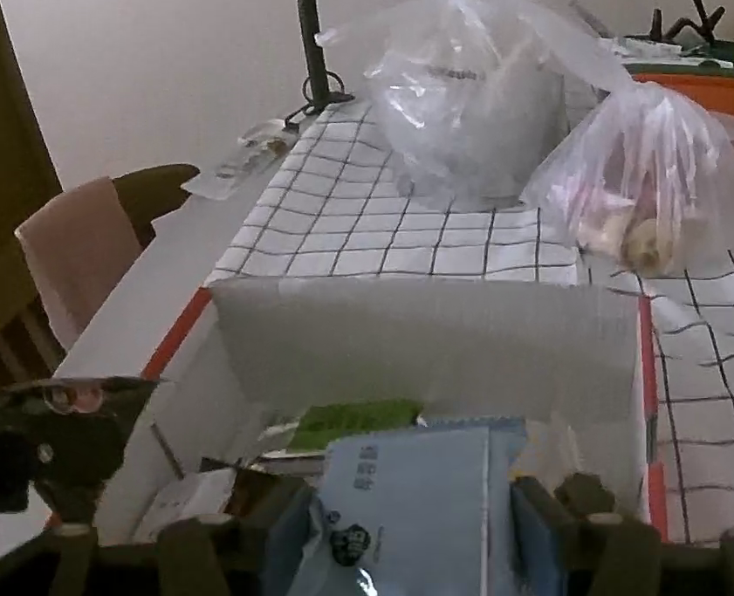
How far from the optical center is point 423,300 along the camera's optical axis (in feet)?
1.262

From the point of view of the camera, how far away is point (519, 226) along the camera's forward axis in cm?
60.4

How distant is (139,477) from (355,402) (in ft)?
0.501

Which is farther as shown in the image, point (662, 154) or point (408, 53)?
point (408, 53)

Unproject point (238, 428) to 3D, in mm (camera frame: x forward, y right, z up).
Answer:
(451, -92, -92)

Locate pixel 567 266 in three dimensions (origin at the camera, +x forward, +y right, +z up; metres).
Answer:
(0.535, 0.169, 0.028)

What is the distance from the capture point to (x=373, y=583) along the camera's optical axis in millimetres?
121

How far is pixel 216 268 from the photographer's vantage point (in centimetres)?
63.0

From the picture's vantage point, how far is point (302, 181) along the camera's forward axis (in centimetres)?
74.8

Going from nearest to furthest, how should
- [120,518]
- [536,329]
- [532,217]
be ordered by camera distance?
1. [120,518]
2. [536,329]
3. [532,217]

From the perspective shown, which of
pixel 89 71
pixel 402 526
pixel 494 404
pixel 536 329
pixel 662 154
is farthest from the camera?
pixel 89 71

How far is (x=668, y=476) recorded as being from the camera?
35.6 cm

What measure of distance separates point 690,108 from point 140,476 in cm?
46.4

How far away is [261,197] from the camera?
72.0 centimetres

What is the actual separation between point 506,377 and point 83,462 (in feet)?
0.968

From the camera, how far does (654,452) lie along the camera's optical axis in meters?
0.259

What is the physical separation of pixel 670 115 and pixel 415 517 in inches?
17.36

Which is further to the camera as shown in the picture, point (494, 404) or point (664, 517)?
point (494, 404)

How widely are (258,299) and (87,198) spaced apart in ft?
1.621

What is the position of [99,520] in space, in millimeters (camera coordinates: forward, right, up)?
(307, -141, -114)

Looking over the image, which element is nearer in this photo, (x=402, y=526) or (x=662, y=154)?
(x=402, y=526)

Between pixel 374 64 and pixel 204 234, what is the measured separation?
26.2 cm

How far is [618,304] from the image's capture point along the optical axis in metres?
0.345
